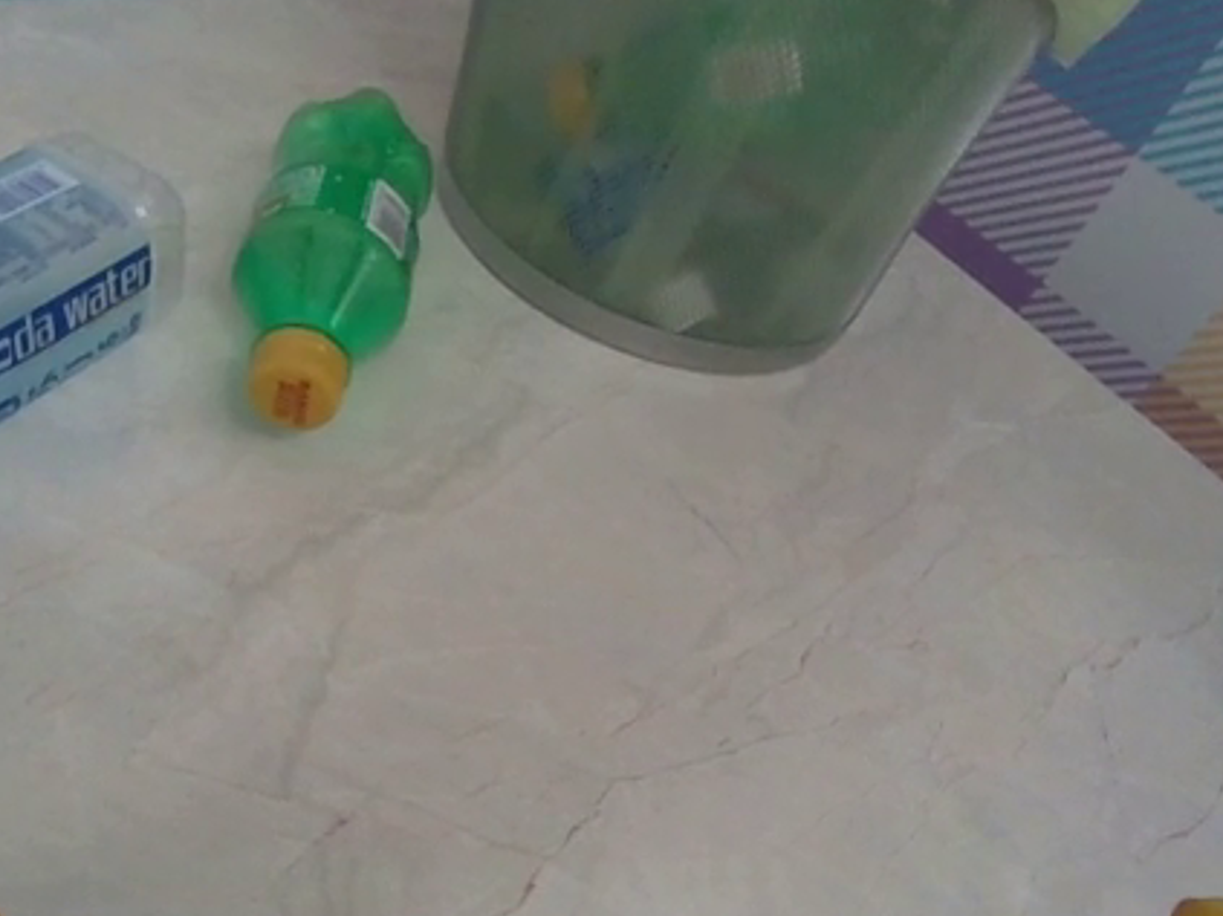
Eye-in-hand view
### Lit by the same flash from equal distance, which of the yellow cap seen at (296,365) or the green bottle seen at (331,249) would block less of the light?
the yellow cap

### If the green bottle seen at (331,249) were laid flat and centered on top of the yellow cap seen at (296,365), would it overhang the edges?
yes

